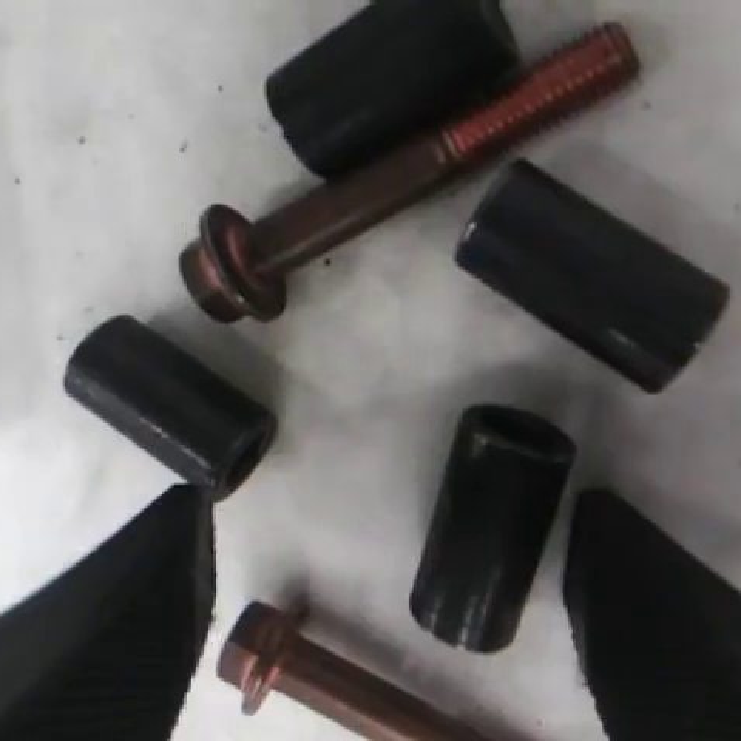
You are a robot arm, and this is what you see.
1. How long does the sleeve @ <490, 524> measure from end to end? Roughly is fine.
approx. 0.04 metres
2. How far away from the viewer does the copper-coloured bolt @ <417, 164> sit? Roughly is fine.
approx. 0.11 metres
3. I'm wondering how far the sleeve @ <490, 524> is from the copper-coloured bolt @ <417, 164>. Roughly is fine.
approx. 0.05 metres
